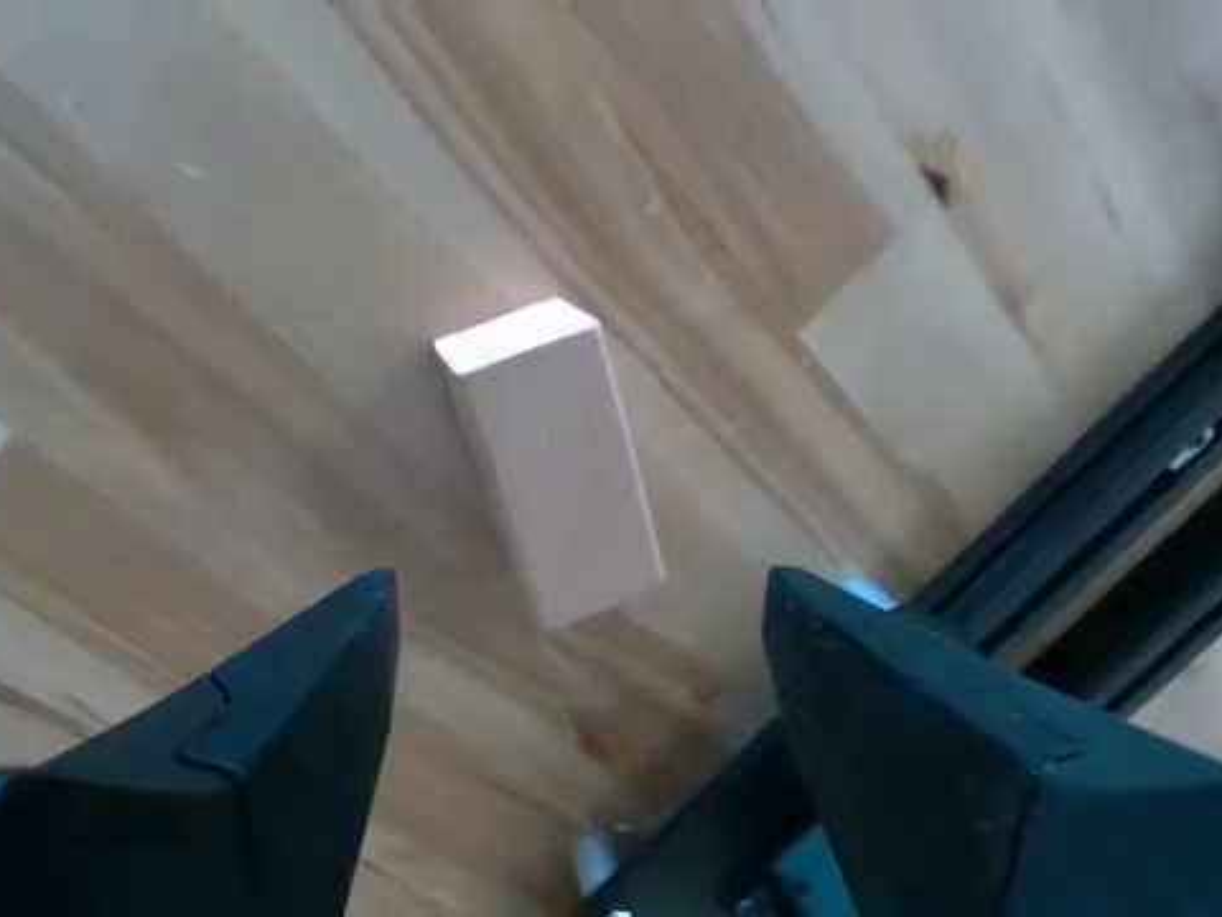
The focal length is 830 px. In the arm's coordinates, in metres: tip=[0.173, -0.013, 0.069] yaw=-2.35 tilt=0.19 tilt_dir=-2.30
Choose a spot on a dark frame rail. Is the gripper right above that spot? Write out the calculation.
Dark frame rail: at (1134, 485)
Where the gripper would land: (494, 425)
Error right in the picture ≈ 0.164 m
Error up in the picture ≈ -0.024 m
Picture right, in the arm's axes = (cos(yaw), sin(yaw)) = (cos(-2.35), sin(-2.35)) = (-0.703, -0.711)
Picture up, in the arm's axes = (-sin(yaw), cos(yaw)) = (0.711, -0.703)
Move = error right · picture right + error up · picture up = 0.164 · (-0.703, -0.711) + (-0.024) · (0.711, -0.703) = (-0.132, -0.100) m
New position = tip + move = (0.173, -0.013) + (-0.132, -0.100) = (0.041, -0.113) m
Length of the move = √((-0.132)² + (-0.100)²) = 0.166 m
Lined up (within 0.02 m)? 0.166 ≥ 0.02, so no
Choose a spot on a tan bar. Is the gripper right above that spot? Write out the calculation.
Tan bar: at (553, 462)
Where the gripper would land: (494, 425)
Error right in the picture ≈ 0.013 m
Error up in the picture ≈ -0.011 m
Picture right, in the arm's axes = (cos(yaw), sin(yaw)) = (cos(-2.35), sin(-2.35)) = (-0.703, -0.711)
Picture up, in the arm's axes = (-sin(yaw), cos(yaw)) = (0.711, -0.703)
Move = error right · picture right + error up · picture up = 0.013 · (-0.703, -0.711) + (-0.011) · (0.711, -0.703) = (-0.017, -0.002) m
New position = tip + move = (0.173, -0.013) + (-0.017, -0.002) = (0.156, -0.015) m
Length of the move = √((-0.017)² + (-0.002)²) = 0.017 m
Lined up (within 0.02 m)? 0.017 < 0.02, so yes
